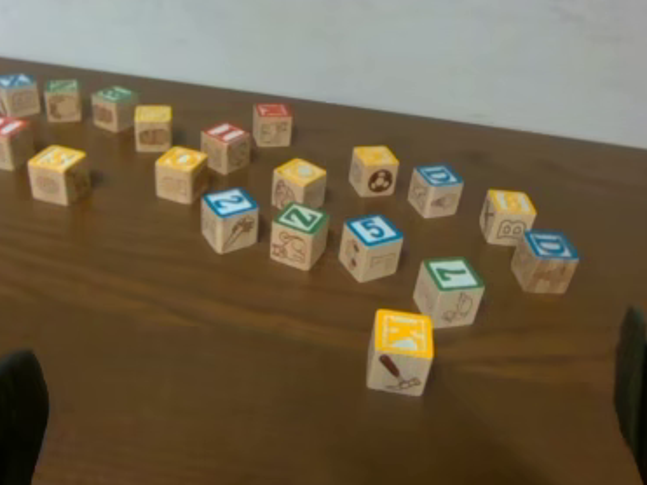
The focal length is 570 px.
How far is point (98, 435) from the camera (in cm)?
26.1
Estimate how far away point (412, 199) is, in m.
0.456
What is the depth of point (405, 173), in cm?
50.2
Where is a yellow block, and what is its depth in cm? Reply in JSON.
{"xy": [405, 339], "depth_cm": 28.9}
